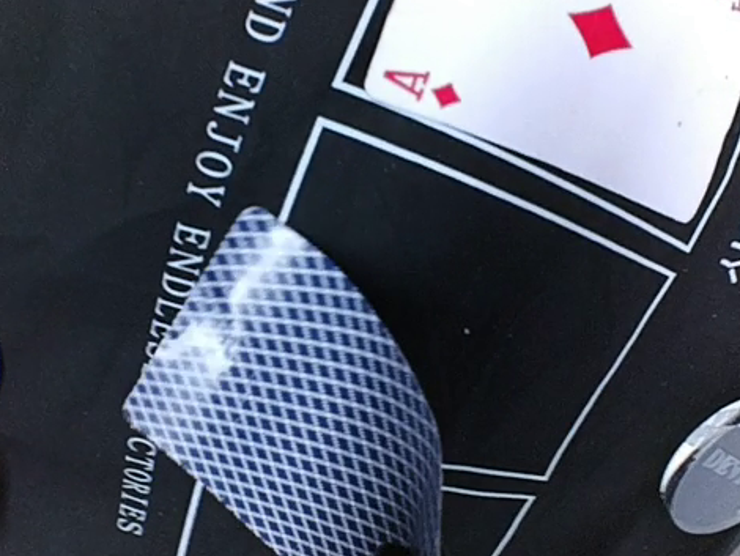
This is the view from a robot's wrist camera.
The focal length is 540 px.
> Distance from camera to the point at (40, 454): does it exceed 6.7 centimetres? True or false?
true
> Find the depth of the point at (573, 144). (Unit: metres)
about 0.105 metres
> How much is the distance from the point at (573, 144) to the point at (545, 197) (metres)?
about 0.013 metres
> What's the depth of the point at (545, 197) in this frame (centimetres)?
about 10.9 centimetres
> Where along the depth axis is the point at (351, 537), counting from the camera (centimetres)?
about 9.5 centimetres
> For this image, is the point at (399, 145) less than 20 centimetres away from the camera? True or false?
true
